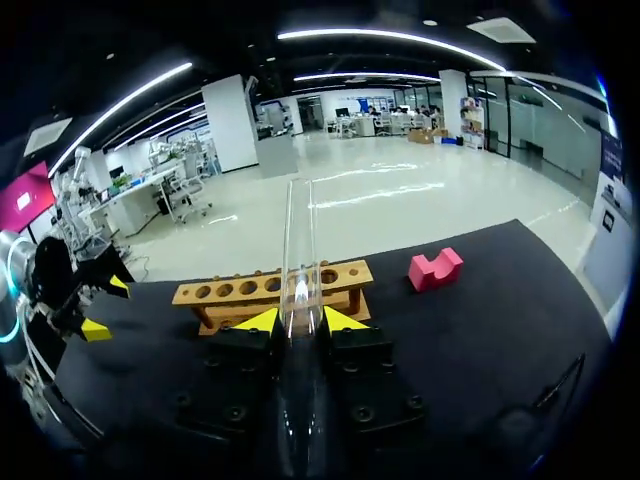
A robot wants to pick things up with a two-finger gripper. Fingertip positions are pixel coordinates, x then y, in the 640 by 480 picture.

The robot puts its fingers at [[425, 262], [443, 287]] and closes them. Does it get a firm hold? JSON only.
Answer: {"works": true}

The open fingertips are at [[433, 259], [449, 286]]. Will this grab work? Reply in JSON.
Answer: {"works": true}

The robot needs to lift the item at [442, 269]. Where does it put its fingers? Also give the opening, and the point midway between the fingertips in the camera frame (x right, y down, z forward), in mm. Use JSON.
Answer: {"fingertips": [[429, 259], [451, 287]], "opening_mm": 72, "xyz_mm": [212, 64, 286]}

